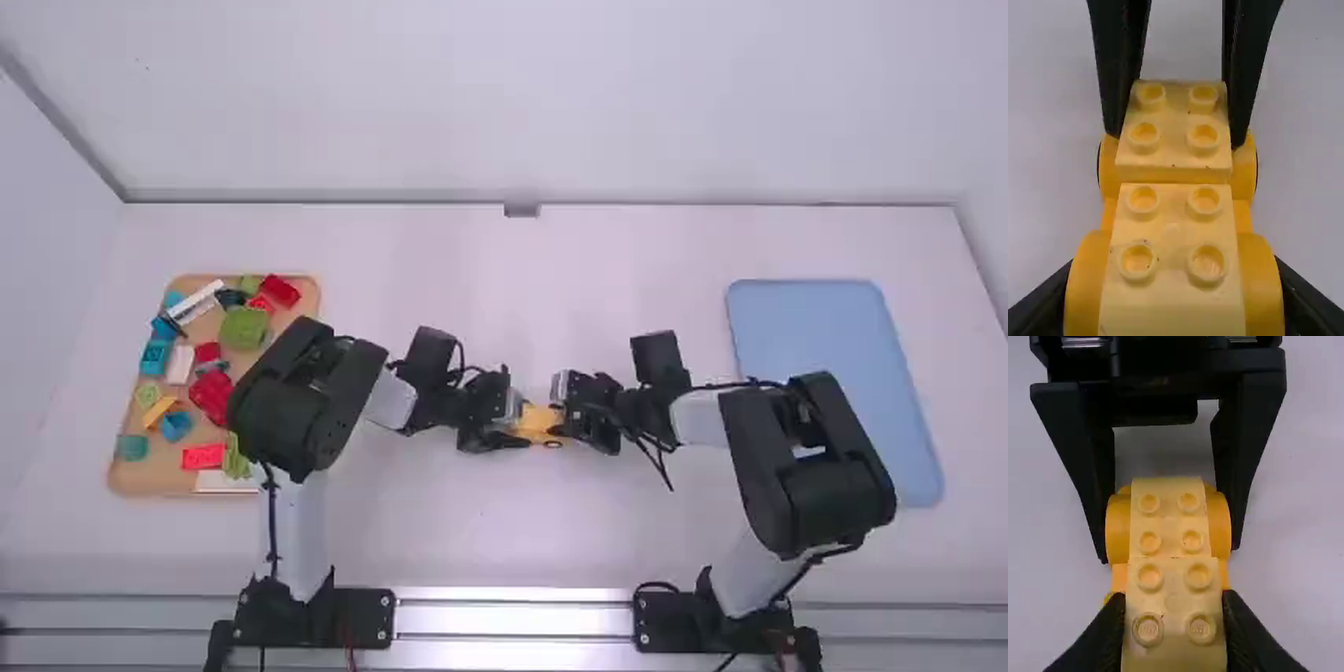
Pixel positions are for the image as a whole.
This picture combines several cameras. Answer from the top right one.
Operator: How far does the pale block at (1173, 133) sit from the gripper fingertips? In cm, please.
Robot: 4.8 cm
